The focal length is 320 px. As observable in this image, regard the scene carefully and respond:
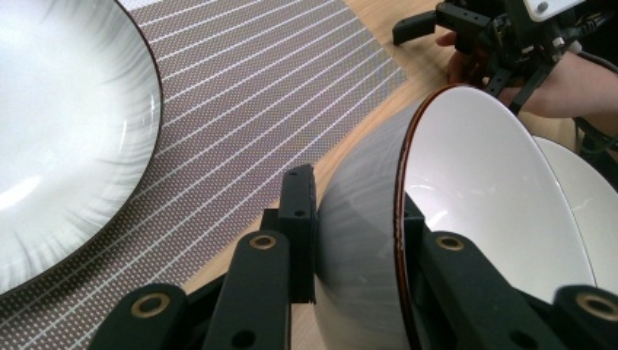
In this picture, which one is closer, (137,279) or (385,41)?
(137,279)

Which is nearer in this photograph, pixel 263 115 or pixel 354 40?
pixel 263 115

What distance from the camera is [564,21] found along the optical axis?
0.221 meters

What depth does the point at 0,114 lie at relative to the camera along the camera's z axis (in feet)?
0.491

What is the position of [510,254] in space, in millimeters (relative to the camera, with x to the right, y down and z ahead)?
(108, 43, 169)

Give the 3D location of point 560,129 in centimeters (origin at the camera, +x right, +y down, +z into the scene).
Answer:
(33.0, -6.1, 41.2)

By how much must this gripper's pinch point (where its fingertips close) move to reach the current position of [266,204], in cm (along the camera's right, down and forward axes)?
(-3.7, 1.1, 8.4)

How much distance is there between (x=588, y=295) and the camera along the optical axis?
0.059m

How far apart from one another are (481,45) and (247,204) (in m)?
0.246

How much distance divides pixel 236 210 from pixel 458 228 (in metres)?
0.124

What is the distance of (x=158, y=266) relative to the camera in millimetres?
160

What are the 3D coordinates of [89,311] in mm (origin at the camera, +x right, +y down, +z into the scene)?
(-100, 62, 143)

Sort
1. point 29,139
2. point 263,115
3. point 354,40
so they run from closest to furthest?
point 29,139, point 263,115, point 354,40

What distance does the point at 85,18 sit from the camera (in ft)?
0.552

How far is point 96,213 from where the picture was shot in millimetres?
140

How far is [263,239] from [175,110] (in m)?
0.147

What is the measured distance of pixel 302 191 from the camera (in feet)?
0.305

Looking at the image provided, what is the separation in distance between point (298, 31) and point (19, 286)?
9.29 inches

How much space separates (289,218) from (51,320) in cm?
13.1

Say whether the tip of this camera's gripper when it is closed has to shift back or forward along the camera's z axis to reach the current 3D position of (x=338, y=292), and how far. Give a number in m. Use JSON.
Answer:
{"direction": "back", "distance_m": 0.033}

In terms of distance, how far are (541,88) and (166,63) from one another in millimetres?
300

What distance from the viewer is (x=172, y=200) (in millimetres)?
174

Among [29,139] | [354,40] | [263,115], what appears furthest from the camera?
[354,40]

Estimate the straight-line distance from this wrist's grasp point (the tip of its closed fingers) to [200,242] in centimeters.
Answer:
9.6

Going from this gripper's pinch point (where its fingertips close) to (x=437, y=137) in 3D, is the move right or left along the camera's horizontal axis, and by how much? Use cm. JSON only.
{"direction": "right", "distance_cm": 5.5}

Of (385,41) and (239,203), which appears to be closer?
(239,203)

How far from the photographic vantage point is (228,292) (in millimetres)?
57
